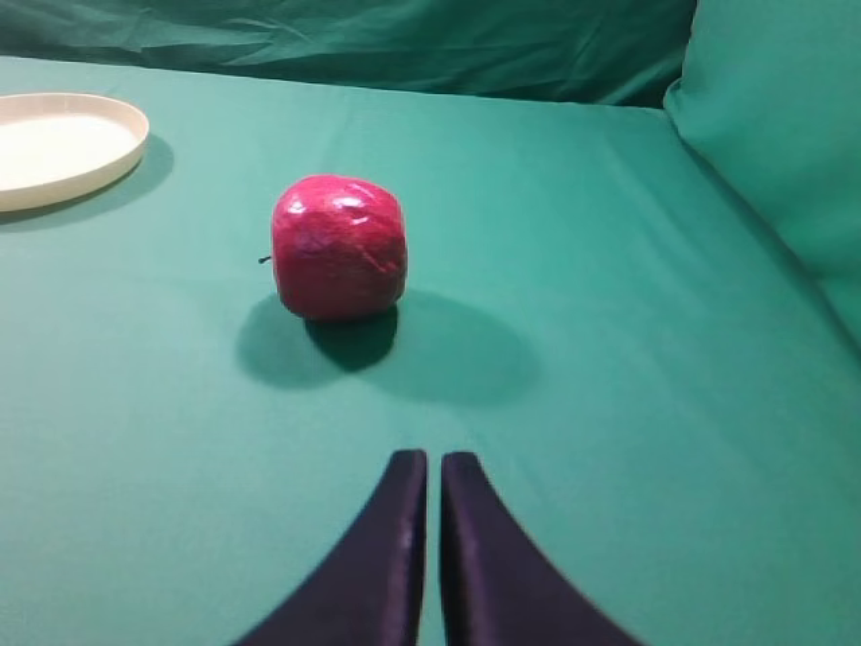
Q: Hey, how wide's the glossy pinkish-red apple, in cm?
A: 6.7 cm
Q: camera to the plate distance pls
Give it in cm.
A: 53.0 cm
